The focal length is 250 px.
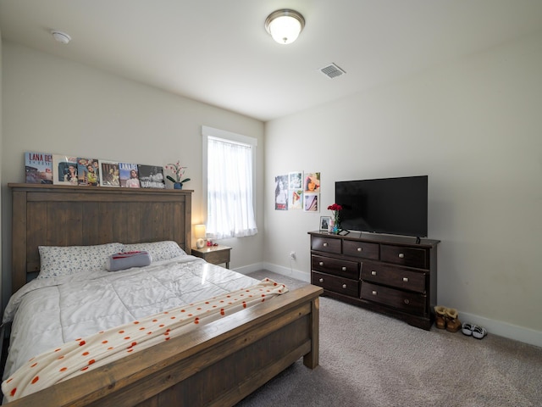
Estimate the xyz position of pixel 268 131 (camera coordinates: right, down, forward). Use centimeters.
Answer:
(-4, -135, 471)

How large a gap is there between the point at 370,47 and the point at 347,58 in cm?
26

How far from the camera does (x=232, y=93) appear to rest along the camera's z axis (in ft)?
11.6

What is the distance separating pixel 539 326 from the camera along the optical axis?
2.27 metres

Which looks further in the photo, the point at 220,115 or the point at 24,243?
the point at 220,115

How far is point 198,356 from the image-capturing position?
1.25m

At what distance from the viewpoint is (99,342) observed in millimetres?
1229

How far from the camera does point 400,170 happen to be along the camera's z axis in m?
3.13

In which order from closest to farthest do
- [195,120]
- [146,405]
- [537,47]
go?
1. [146,405]
2. [537,47]
3. [195,120]

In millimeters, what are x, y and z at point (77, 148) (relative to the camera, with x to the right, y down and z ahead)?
(-2123, -599, 2760)

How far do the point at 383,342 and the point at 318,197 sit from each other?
216 cm

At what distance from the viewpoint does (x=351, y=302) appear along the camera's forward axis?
3.08 m

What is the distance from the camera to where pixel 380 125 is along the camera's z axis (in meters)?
3.29

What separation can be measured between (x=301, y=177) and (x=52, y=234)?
3245 mm

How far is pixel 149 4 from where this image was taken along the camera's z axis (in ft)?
6.37

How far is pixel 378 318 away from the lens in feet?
9.15

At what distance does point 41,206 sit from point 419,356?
3.71m

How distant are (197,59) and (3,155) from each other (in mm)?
2073

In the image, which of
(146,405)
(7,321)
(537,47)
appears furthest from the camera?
(537,47)

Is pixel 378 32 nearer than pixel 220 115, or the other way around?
pixel 378 32

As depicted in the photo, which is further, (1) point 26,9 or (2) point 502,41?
(2) point 502,41

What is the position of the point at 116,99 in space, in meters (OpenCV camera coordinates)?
(-1.86, -1.25, 3.03)

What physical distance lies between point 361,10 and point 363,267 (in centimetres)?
250
